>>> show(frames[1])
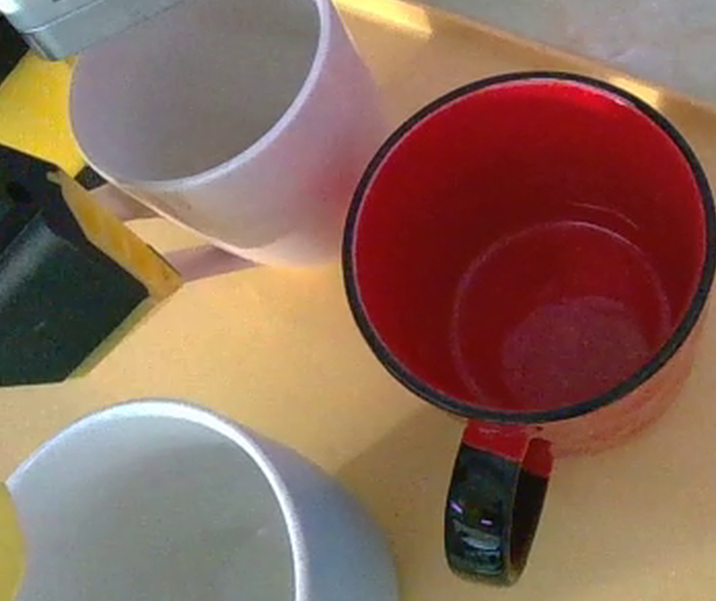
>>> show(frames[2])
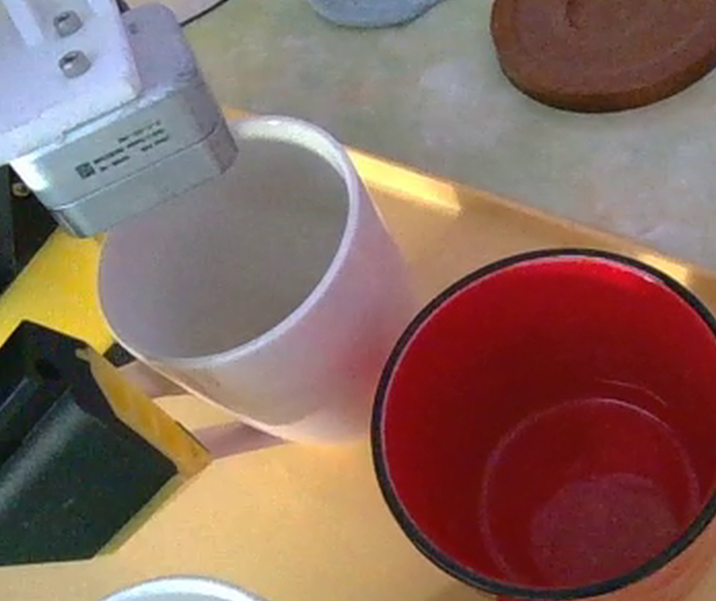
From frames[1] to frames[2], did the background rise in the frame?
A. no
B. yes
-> A.
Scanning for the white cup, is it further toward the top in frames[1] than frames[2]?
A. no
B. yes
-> B.
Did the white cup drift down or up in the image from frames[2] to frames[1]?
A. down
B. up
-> B.
